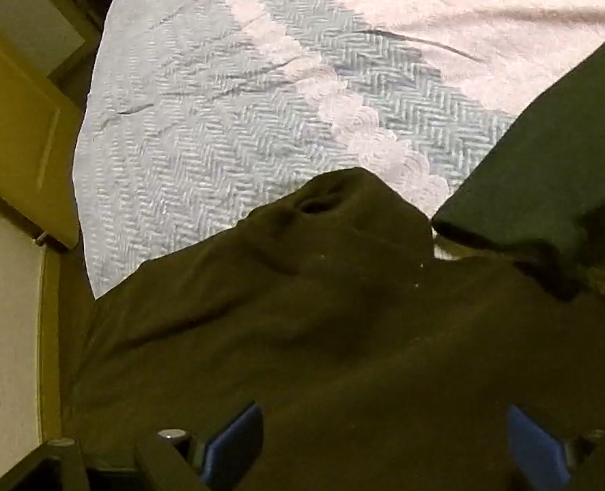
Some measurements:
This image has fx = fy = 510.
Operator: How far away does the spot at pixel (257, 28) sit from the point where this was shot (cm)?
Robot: Estimated at 52.1 centimeters.
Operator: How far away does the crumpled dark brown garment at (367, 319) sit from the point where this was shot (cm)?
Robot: Estimated at 26.3 centimeters.
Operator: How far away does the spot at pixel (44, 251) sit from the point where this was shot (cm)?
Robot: Estimated at 162.5 centimeters.
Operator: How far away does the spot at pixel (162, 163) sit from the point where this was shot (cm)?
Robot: Estimated at 46.3 centimeters.
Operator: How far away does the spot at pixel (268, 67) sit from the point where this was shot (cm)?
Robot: Estimated at 46.8 centimeters.
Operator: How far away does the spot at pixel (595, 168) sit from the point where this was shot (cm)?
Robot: Estimated at 25.1 centimeters.
